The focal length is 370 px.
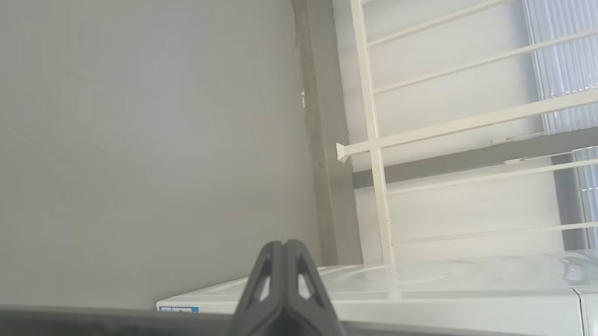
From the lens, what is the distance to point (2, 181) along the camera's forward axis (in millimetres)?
491

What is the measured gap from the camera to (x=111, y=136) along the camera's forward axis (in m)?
0.652

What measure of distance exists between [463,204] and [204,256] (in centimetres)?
65.8

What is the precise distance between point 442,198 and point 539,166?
0.770ft

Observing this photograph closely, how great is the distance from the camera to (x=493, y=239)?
0.916 m

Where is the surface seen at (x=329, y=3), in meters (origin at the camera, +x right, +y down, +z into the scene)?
(0.101, -0.553, 1.252)

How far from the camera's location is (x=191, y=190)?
2.597 ft

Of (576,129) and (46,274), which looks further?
(576,129)

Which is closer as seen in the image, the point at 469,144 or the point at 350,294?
the point at 350,294

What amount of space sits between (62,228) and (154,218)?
0.564ft

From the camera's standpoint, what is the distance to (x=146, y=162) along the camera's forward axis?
709 millimetres

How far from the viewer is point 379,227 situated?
3.159 feet

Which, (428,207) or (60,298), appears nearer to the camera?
(60,298)

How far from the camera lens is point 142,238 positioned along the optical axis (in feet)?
2.190

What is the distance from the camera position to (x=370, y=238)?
1.012m

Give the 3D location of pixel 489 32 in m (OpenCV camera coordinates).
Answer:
(0.485, -0.344, 0.939)

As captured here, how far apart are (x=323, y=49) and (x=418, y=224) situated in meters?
0.614

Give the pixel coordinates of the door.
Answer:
(42, 331)
